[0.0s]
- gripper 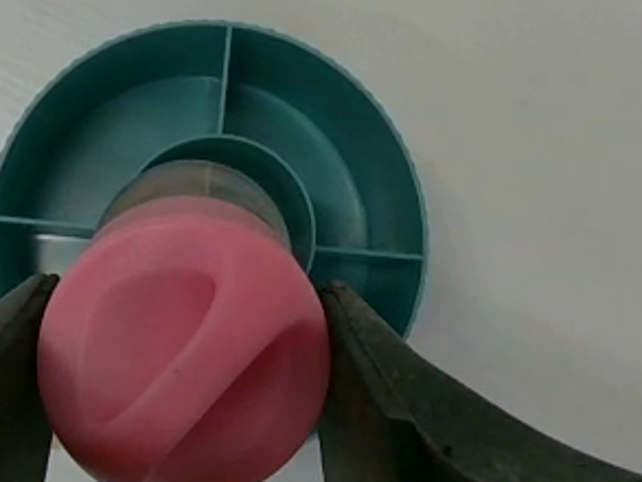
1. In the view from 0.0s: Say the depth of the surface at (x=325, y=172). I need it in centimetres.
About 34.2cm.
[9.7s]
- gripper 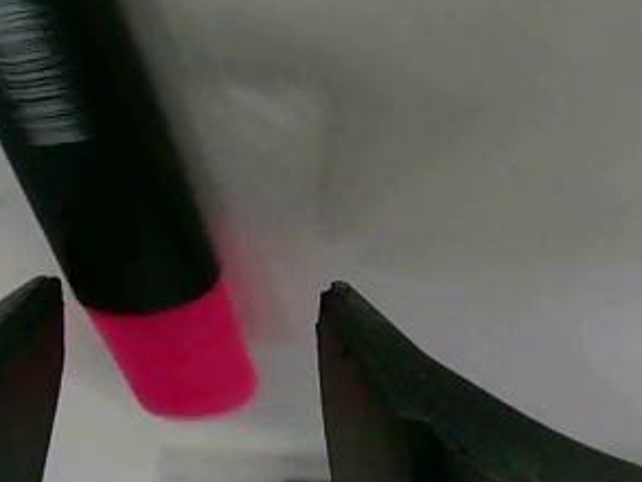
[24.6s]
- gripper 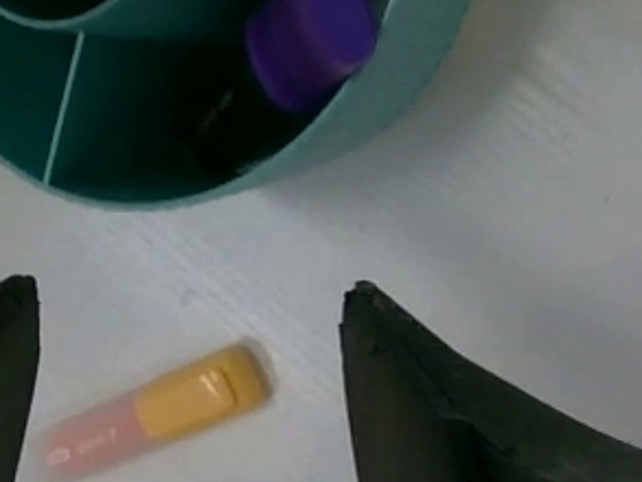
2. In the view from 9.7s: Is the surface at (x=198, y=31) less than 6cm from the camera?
No.
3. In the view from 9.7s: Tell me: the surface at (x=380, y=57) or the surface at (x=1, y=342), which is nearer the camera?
The surface at (x=1, y=342).
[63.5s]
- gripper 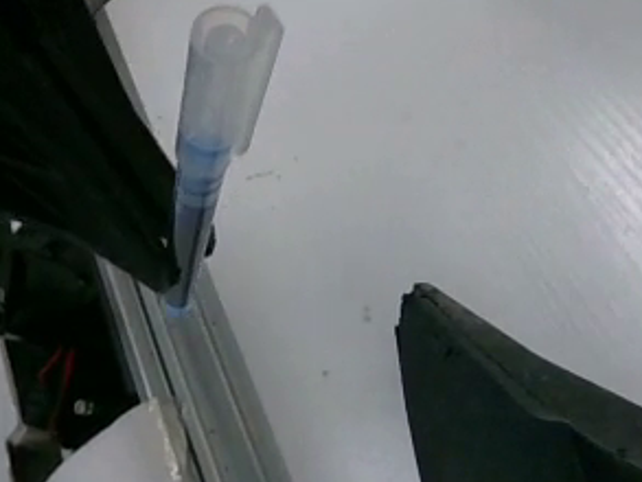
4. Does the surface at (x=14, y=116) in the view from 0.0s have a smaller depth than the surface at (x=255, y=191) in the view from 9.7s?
No.
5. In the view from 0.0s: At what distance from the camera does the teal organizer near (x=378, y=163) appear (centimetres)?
About 31.5cm.
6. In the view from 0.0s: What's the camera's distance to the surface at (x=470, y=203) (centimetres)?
About 40.2cm.
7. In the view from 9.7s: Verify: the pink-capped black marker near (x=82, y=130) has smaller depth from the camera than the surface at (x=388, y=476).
No.
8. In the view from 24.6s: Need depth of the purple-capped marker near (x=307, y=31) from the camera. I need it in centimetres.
About 17.5cm.
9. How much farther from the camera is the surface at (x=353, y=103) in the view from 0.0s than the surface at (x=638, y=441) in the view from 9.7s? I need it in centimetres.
9.8cm.
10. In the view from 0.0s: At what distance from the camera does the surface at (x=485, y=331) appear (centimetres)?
About 40.1cm.
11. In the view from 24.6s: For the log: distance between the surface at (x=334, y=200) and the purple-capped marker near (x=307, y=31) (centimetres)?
About 11.9cm.
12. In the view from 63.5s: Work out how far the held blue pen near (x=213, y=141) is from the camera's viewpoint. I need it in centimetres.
About 15.5cm.
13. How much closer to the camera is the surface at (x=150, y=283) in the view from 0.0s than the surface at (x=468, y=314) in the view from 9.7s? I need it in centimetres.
5.3cm.
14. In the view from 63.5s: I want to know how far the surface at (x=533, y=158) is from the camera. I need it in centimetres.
About 45.4cm.
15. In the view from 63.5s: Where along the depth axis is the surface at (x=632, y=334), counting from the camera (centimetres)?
About 40.3cm.
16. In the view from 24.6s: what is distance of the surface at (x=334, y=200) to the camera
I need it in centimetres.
About 29.0cm.
